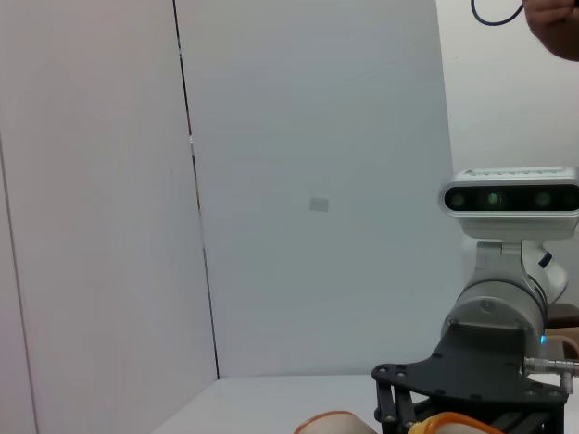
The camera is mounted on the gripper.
Seen from the camera, the point at (342,216) lies at a depth of 0.85 metres.
Checking the point at (318,233) against the point at (94,275), the farther from the camera turns out to be the point at (318,233).
A straight line from the point at (453,282) to the point at (173,234) would be 0.41 metres long.
The point at (173,234) lies at roughly 0.82 metres from the camera.
The camera sees the point at (453,282) at a depth of 0.81 metres.
The distance separating the point at (94,275) and the point at (342,216) is roughly 0.37 metres.
From the look of it, the point at (152,37) is 0.82 metres from the camera.
In this image, the depth of the point at (421,217) is roughly 0.82 metres.
